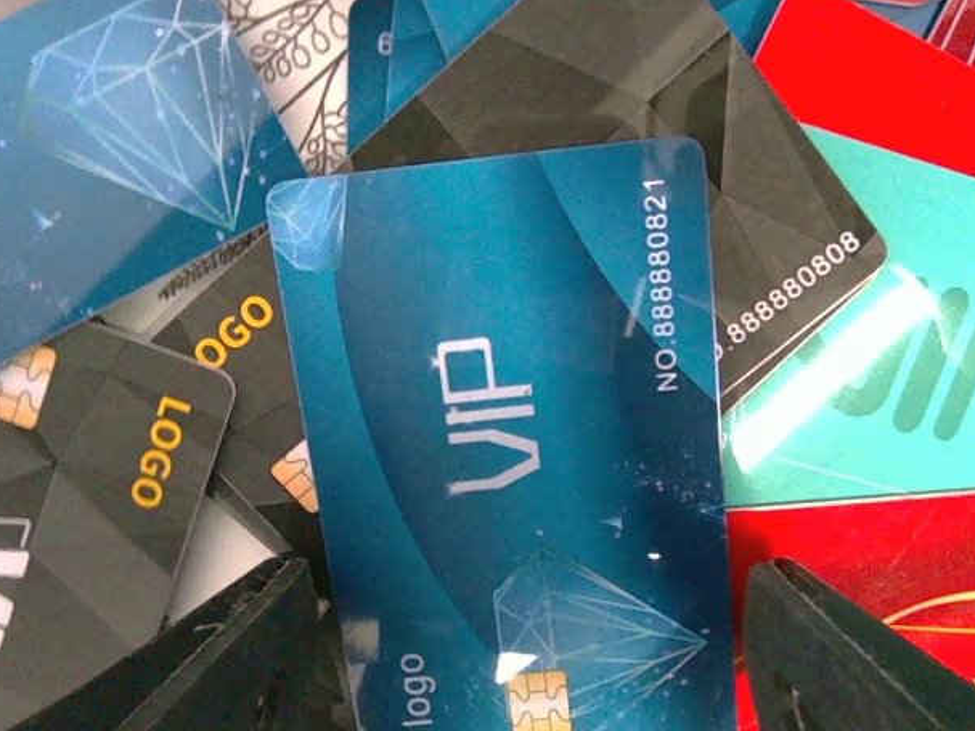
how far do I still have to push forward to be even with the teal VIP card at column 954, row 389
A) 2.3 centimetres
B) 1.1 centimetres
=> B
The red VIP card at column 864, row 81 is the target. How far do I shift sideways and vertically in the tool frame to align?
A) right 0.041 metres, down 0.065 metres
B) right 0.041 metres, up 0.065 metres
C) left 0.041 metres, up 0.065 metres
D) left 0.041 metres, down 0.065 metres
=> B
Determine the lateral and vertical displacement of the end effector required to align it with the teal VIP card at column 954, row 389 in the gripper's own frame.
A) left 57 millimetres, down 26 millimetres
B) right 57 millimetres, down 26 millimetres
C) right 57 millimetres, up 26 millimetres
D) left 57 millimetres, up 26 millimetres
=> C
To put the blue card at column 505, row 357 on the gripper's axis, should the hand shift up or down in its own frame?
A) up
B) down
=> A
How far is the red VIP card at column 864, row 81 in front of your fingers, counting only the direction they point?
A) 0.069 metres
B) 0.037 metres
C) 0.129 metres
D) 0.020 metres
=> D
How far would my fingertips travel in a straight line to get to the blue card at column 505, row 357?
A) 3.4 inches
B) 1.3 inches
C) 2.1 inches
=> B
